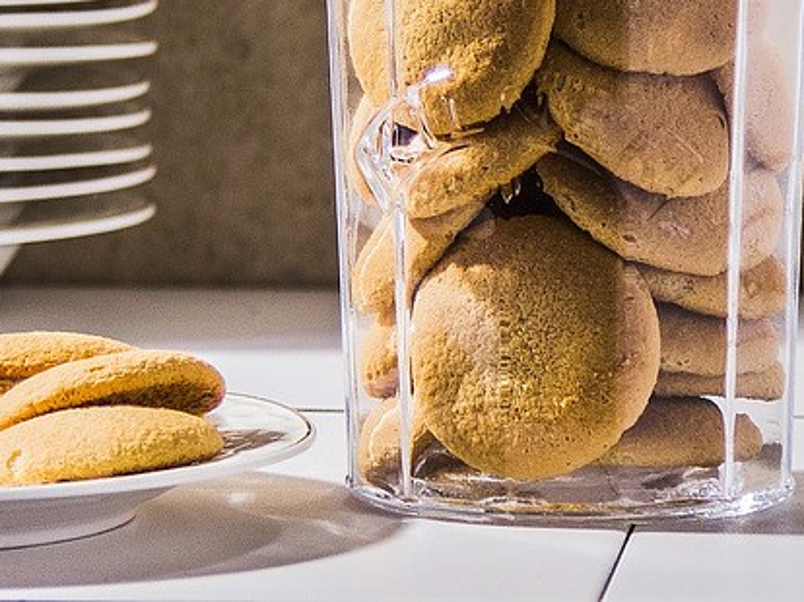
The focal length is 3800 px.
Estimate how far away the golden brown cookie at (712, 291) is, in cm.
83.6
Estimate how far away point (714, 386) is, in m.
0.839
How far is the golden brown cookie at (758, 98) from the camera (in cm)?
85.0
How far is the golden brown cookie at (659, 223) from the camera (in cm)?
81.8
